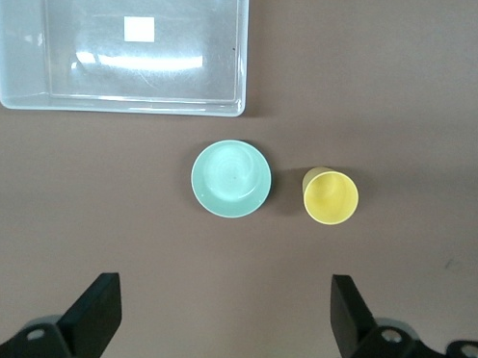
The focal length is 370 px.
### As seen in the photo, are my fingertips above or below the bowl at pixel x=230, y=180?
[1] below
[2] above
1

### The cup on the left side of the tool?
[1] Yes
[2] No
2

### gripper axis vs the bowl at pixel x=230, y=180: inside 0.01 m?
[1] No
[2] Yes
1

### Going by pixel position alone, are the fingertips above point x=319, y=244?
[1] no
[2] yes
1

